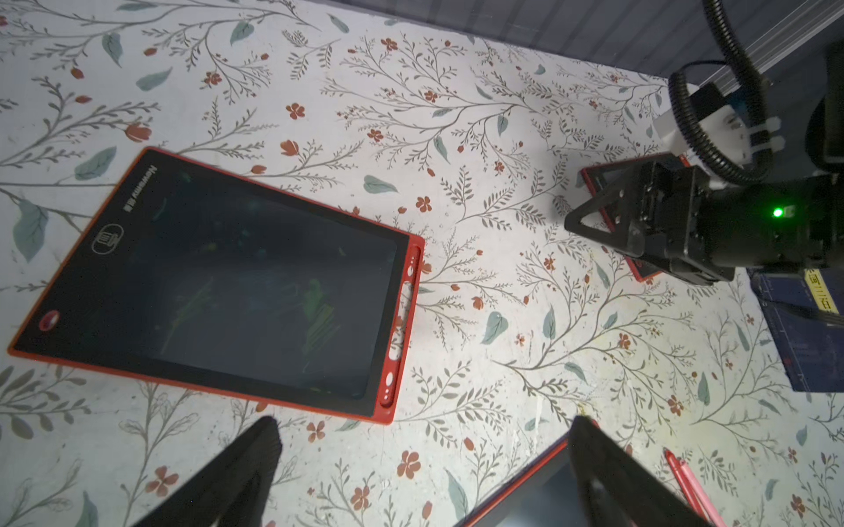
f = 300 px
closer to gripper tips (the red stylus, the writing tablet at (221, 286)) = the writing tablet
